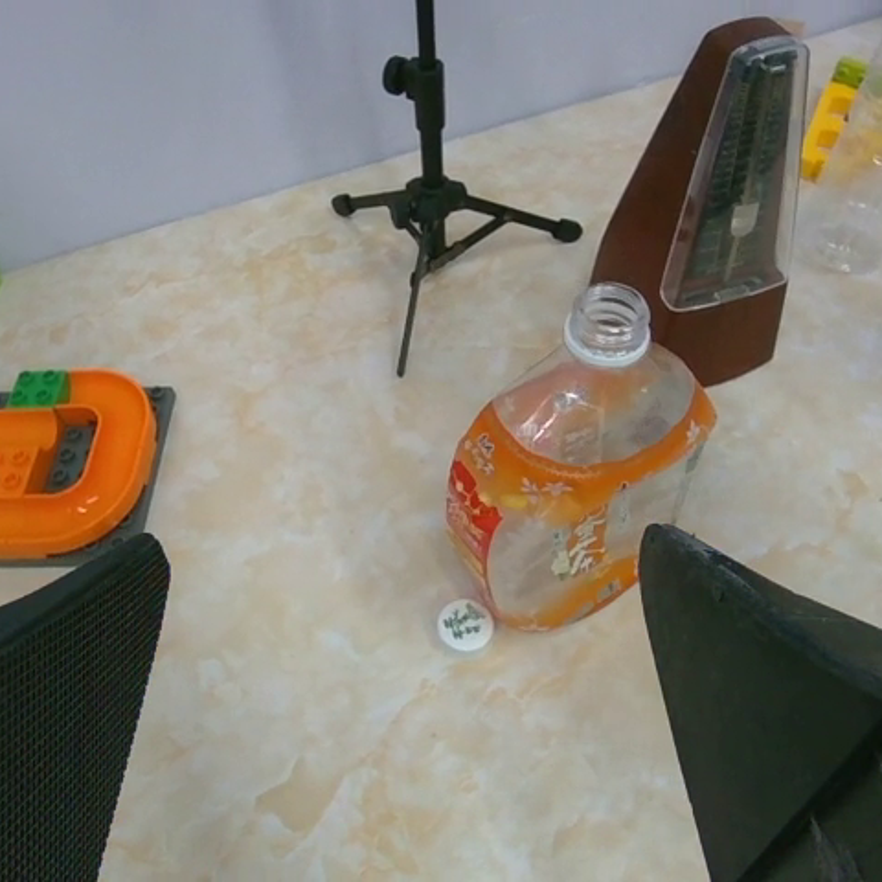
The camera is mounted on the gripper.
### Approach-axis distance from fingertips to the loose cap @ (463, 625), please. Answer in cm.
11.1 cm

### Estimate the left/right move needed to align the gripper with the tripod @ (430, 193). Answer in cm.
right: 1.7 cm

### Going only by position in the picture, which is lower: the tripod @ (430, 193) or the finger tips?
the finger tips

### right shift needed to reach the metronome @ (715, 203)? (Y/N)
Y

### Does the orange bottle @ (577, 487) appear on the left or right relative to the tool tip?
right

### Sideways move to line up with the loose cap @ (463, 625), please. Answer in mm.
right: 31 mm

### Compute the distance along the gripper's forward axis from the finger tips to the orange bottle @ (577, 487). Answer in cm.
10.4 cm

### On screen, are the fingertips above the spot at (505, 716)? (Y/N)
Y

